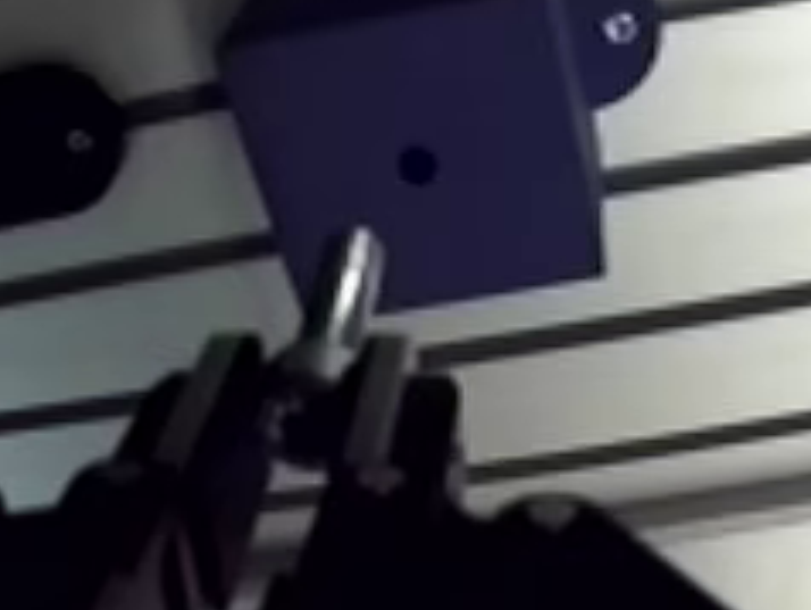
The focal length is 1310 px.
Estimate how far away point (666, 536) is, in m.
0.436
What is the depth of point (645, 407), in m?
0.418
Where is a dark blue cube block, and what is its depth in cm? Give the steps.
Pixel: (403, 90)
Edges: (246, 152), (576, 83)
Span in the image = √((576 - 246)² + (152 - 83)²) = 337 px
Real span ≈ 7.6 cm
Distance = focal length × real span / span in the image = 1310 × 7.6 / 337 = 29.5 cm
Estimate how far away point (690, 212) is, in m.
0.381
